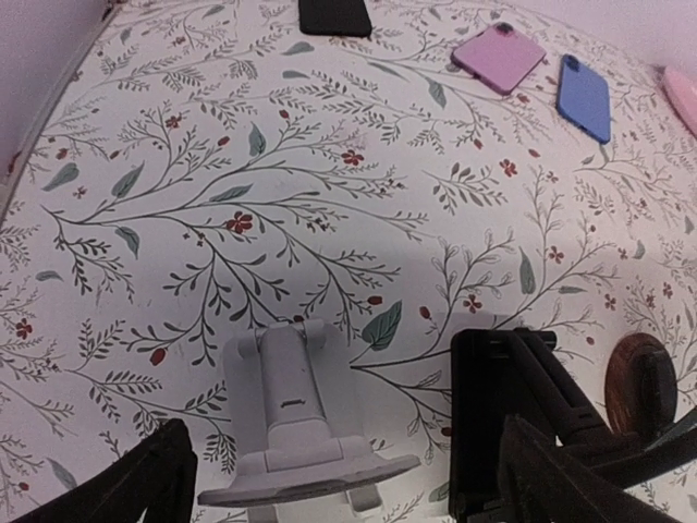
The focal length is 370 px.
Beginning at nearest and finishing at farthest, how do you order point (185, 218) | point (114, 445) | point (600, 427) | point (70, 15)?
point (600, 427) < point (114, 445) < point (185, 218) < point (70, 15)

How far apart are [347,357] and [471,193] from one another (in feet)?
0.483

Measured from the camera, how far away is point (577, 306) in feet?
0.762

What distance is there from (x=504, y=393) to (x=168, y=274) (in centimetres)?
21.0

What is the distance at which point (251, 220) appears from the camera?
224 millimetres

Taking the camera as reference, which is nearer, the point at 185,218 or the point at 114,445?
the point at 114,445

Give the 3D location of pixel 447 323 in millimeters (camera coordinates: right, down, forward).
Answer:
(61, 40, 215)

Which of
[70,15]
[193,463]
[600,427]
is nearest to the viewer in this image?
[193,463]

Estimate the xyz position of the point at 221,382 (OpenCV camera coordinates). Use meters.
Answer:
(-0.066, 0.068, 0.184)

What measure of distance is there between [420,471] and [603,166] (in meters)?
0.322

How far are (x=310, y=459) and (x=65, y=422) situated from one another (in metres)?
0.165

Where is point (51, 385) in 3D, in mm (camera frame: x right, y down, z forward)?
(-174, 77, 164)

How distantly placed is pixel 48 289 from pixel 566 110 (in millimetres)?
470

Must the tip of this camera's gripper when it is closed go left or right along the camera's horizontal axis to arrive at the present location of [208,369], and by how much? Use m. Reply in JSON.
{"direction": "left", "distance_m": 0.074}

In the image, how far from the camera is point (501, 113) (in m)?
0.300

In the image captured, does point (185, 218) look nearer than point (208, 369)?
No

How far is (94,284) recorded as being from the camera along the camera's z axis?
19.3 cm

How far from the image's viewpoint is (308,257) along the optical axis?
220 mm

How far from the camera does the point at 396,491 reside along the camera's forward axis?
0.172 m

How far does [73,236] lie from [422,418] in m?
0.247

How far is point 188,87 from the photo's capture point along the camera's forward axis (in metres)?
0.265

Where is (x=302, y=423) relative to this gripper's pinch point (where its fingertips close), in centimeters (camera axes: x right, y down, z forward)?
(-1.5, 0.5, 2.3)

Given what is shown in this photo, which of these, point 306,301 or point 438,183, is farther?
point 438,183

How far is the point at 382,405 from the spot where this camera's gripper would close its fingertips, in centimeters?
10.4

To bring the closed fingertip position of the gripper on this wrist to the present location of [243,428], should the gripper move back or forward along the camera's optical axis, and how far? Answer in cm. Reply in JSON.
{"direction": "forward", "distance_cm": 8.2}

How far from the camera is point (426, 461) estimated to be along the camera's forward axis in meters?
0.181

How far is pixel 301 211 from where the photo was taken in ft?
0.761
